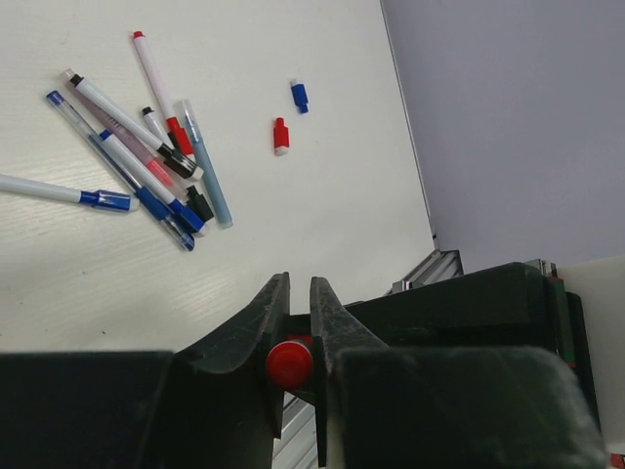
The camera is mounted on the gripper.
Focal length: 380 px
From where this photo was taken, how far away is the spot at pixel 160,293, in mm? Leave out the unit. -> 307
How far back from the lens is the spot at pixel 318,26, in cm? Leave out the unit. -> 51.0
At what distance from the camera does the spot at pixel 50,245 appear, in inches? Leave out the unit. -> 9.9
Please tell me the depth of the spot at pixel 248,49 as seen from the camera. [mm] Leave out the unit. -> 405
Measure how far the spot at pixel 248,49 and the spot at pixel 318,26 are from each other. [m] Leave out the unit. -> 0.154
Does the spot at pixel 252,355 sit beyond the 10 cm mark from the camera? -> no
